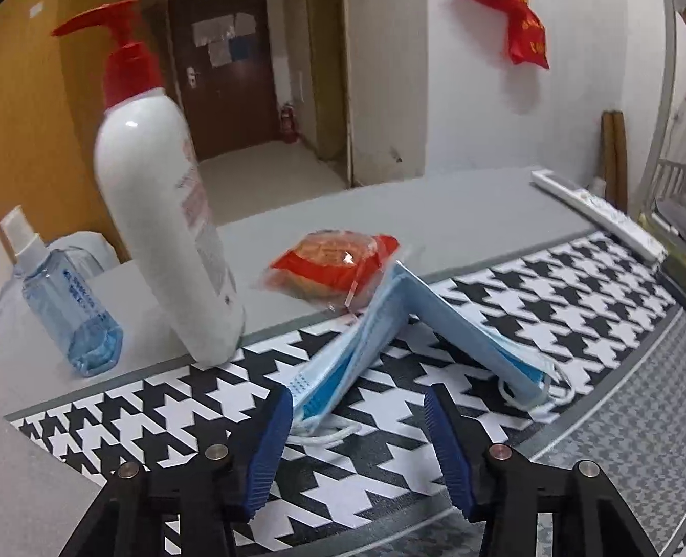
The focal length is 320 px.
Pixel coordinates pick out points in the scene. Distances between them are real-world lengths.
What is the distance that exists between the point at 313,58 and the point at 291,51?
2.814 ft

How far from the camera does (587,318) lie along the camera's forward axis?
0.172 metres

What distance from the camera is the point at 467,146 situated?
3.868 feet

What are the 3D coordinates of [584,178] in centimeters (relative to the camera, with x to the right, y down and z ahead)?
(155.3, -70.3, 153.8)

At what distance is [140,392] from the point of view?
0.158 metres

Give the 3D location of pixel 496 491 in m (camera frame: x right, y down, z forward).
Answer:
(0.039, 0.054, 0.060)

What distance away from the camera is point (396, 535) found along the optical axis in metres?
0.096

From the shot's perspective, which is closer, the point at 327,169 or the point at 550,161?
the point at 550,161

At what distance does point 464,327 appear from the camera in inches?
5.19

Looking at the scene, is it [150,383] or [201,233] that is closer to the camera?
[201,233]

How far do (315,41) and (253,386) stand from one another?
261.1 centimetres

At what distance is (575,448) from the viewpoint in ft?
0.358

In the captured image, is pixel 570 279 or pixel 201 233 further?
pixel 570 279

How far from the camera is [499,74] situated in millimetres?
992

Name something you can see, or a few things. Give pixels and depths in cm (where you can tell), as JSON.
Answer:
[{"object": "snack packet", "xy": [334, 265], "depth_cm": 19.7}, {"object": "mask", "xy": [384, 316], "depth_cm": 14.7}, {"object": "pump bottle", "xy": [166, 220], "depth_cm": 11.4}, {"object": "small blue bottle", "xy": [68, 311]}, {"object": "black-and-white check cloth", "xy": [533, 306], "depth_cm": 18.6}, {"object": "tabletop", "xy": [457, 220], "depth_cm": 27.2}]

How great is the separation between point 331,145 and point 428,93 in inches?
64.69

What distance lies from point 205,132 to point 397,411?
368.8 centimetres

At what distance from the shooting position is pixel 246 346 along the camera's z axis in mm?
181
